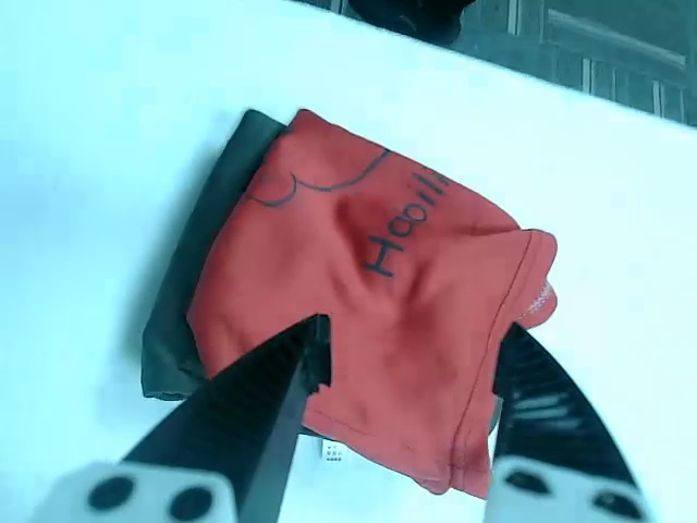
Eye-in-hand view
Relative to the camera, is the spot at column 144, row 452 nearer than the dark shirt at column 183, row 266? Yes.
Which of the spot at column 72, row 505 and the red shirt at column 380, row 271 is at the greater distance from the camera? The red shirt at column 380, row 271 is the farther one.
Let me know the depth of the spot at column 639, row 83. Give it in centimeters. Maybe 132 cm.
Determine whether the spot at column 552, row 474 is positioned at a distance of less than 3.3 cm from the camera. No.
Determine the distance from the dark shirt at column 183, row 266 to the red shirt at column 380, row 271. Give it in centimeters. roughly 10 cm
